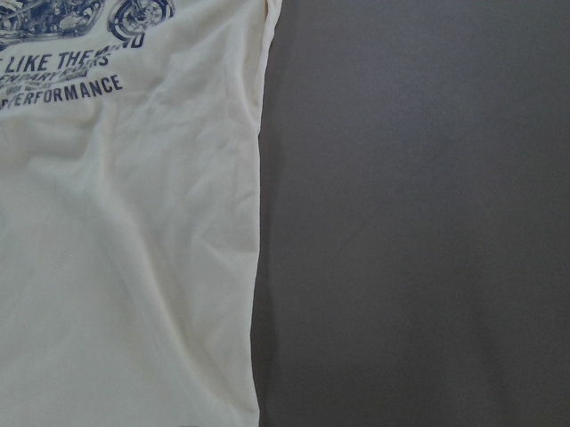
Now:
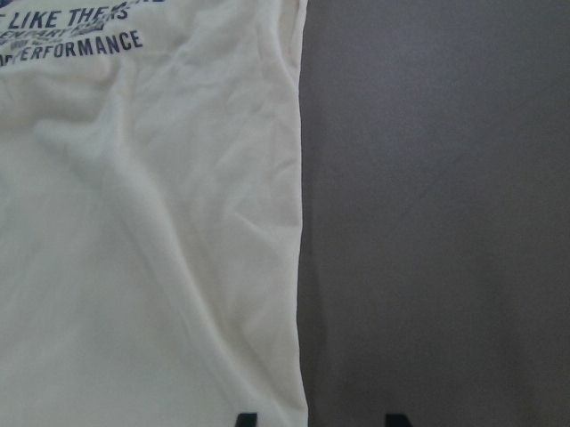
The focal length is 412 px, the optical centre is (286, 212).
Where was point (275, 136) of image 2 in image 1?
[238, 170]
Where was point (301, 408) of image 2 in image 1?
[253, 411]
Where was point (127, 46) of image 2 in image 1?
[109, 89]
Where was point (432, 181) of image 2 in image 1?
[374, 209]
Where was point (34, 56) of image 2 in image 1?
[26, 101]
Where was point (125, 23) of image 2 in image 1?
[106, 69]
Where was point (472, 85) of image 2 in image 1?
[414, 120]
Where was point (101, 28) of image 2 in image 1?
[84, 75]
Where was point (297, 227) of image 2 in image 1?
[254, 252]
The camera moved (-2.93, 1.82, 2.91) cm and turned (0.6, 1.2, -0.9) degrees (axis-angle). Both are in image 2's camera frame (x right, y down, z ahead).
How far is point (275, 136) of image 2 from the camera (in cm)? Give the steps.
Match in image 1: (238, 170)
Lens distortion: small
Corrected for the turn = (238, 170) rotated by (-0.6, -1.2, 0.9) degrees = (230, 173)
Disparity in x = 230 − 275 = -45 px
Pixels from centre = 230 − 286 = -56 px
Depth = (focal length × move right − pixels from centre × move ahead) / disparity = (412 × (-2.93) − (-56) × 2.91) / (-45) = (-1207.16 − (-162.96)) / (-45) = -1044.2 / (-45) = 23.2 cm
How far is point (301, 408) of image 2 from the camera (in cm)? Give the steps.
Match in image 1: (253, 411)
Lens distortion: small
Corrected for the turn = (253, 411) rotated by (-0.6, -1.2, 0.9) degrees = (241, 416)
Disparity in x = 241 − 301 = -60 px
Pixels from centre = 241 − 286 = -45 px
Depth = (focal length × move right − pixels from centre × move ahead) / disparity = (412 × (-2.93) − (-45) × 2.91) / (-60) = (-1207.16 − (-130.95)) / (-60) = -1076.21 / (-60) = 17.9 cm
